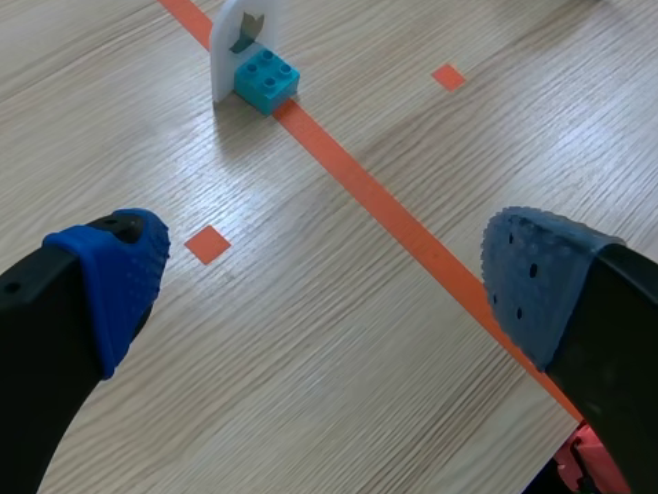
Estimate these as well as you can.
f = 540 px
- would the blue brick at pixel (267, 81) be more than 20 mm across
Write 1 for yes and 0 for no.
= 1
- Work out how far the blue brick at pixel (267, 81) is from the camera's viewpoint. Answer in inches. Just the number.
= 13.9
